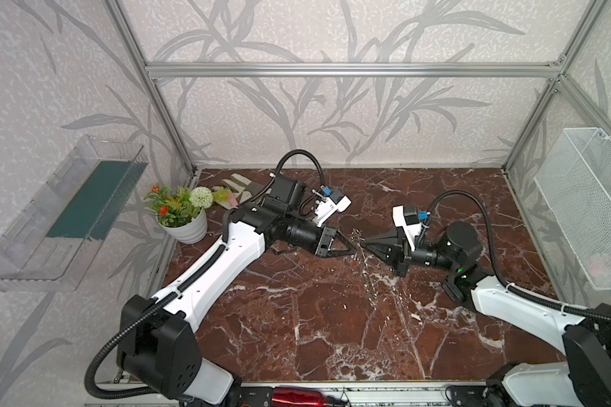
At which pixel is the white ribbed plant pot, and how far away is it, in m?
(191, 233), 0.974 m
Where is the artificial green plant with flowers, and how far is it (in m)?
(176, 206), 0.884 m
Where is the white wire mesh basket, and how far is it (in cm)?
(603, 233), 81.4 cm
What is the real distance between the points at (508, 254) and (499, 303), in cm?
49.8
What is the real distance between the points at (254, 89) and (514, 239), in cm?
93.9
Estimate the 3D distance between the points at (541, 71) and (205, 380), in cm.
113.4
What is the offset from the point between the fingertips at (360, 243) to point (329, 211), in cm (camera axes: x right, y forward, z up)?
-6.7, -1.0, 6.8
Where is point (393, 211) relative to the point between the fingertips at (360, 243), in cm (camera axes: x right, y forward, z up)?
6.0, -5.7, 7.0
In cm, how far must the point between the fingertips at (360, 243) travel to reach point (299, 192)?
17.2
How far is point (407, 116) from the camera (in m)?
1.135
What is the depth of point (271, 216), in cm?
58.3
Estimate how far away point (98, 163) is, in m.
0.801
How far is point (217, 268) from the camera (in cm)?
49.2
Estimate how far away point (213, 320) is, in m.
0.880
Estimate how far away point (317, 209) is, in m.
0.702
